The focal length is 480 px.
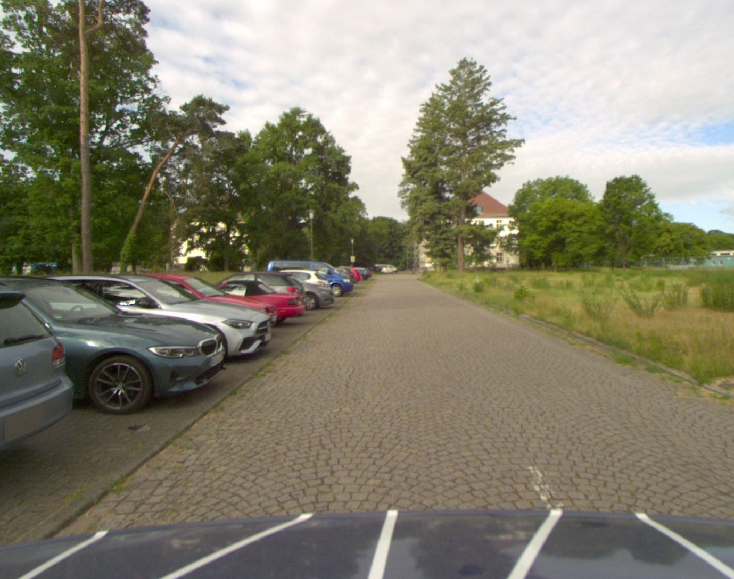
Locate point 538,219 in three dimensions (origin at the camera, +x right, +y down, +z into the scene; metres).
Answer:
(26.65, -10.77, 72.39)

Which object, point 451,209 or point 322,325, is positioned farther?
point 451,209

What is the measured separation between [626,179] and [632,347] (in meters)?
54.2

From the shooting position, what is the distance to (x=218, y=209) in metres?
59.9

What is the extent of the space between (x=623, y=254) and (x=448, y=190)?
2637 cm

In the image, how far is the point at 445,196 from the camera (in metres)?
68.2

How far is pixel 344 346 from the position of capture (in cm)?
1027

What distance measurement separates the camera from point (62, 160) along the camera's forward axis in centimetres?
4368

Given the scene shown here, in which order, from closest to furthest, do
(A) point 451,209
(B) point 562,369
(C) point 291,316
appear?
(B) point 562,369 → (C) point 291,316 → (A) point 451,209

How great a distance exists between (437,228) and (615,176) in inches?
922

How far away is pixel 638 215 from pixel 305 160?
46871 millimetres

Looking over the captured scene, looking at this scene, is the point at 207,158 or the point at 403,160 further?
the point at 403,160

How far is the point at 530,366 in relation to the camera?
7604 mm

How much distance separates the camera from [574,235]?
63372 millimetres

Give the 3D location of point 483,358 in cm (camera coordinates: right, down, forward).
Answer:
(201, 116, 820)

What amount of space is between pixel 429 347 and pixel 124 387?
5438 millimetres

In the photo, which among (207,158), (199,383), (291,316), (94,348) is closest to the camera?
(94,348)

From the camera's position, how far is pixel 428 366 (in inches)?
303

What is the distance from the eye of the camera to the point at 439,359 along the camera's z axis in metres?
8.18

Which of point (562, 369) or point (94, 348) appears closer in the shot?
point (94, 348)

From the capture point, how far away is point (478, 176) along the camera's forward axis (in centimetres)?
6367

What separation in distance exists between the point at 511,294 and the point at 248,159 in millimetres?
51147

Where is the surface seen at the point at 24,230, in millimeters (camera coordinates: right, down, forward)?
(-43850, -7723, 64933)
